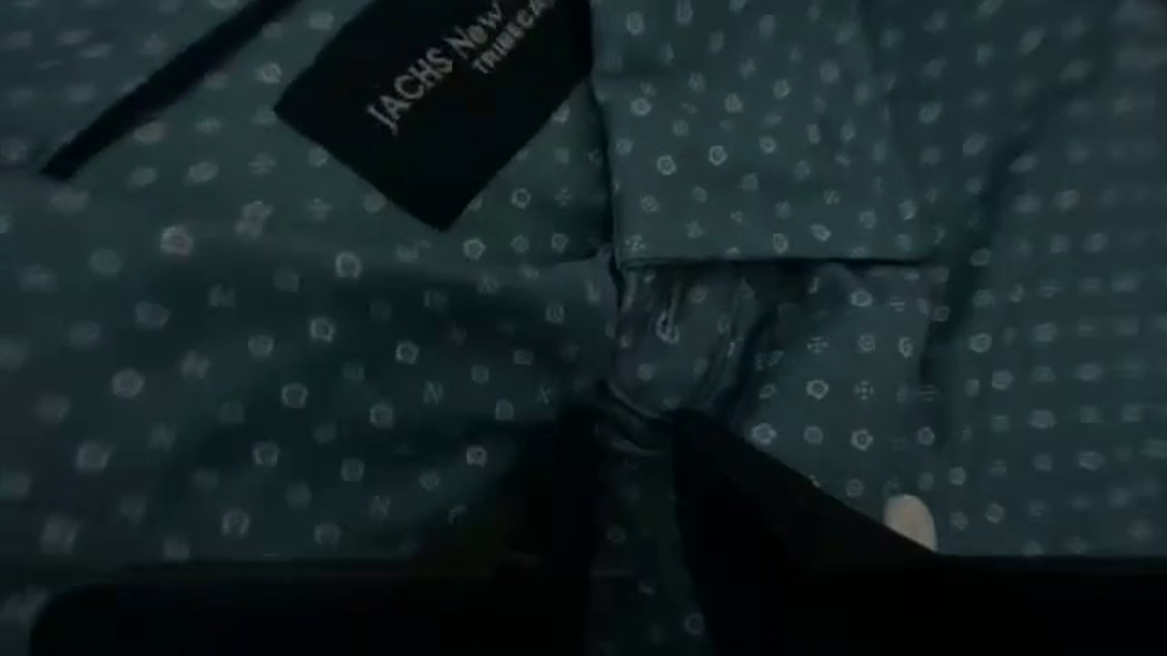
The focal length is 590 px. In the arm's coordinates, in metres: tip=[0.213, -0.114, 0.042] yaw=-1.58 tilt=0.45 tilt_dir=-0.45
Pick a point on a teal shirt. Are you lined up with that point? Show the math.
Teal shirt: at (660, 356)
Where the gripper would land: (643, 436)
Error right in the picture ≈ 0.001 m
Error up in the picture ≈ 0.015 m
Picture right, in the arm's axes = (cos(yaw), sin(yaw)) = (cos(-1.58), sin(-1.58)) = (-0.009, -1.000)
Picture up, in the arm's axes = (-sin(yaw), cos(yaw)) = (1.000, -0.009)
Move = error right * picture right + error up * picture up = 0.001 * (-0.009, -1.000) + 0.015 * (1.000, -0.009) = (0.015, -0.001) m
Target = tip + move = (0.213, -0.114) + (0.015, -0.001) = (0.228, -0.115) m
Distance to move = sqrt(0.015^2 + (-0.001)^2) = 0.015 m
Lined up (within 0.02 m)? 0.015 < 0.02, so yes
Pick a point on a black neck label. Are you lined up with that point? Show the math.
Black neck label: at (436, 93)
Where the gripper would land: (643, 436)
Error right in the picture ≈ -0.037 m
Error up in the picture ≈ 0.060 m
Picture right, in the arm's axes = (cos(yaw), sin(yaw)) = (cos(-1.58), sin(-1.58)) = (-0.009, -1.000)
Picture up, in the arm's axes = (-sin(yaw), cos(yaw)) = (1.000, -0.009)
Move = error right * picture right + error up * picture up = -0.037 * (-0.009, -1.000) + 0.060 * (1.000, -0.009) = (0.060, 0.036) m
Target = tip + move = (0.213, -0.114) + (0.060, 0.036) = (0.273, -0.078) m
Distance to move = sqrt(0.060^2 + 0.036^2) = 0.070 m
Lined up (within 0.02 m)? 0.070 >= 0.02, so no
